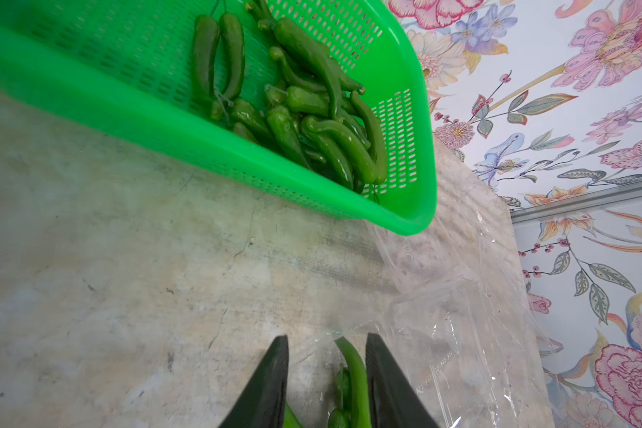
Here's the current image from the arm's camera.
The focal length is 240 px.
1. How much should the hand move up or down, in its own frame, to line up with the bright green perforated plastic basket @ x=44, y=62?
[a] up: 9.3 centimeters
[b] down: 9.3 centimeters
a
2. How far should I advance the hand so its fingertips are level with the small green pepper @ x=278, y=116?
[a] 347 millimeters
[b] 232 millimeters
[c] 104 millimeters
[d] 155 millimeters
d
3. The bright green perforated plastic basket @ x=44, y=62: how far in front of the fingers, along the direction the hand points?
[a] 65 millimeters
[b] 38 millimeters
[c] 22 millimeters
b
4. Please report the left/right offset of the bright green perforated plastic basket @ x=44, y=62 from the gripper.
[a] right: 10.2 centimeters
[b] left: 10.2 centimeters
b
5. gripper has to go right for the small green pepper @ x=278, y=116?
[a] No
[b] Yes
a
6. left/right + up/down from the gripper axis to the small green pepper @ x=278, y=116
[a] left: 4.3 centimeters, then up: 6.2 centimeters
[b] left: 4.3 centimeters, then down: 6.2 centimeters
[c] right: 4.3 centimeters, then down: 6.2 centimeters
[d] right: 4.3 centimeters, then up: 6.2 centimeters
a
